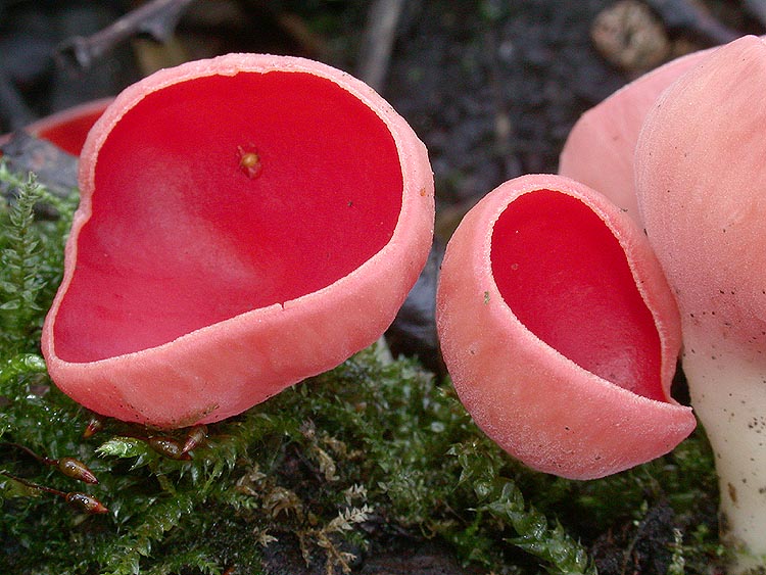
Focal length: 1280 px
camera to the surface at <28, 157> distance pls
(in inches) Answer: Roughly 5 inches
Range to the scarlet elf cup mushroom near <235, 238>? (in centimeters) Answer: Roughly 11 centimeters
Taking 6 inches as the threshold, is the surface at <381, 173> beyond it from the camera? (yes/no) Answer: No
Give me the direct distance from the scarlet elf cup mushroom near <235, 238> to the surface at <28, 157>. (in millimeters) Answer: Roughly 34 millimeters
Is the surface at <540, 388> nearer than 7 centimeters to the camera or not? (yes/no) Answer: No
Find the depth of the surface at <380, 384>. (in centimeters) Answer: Roughly 11 centimeters
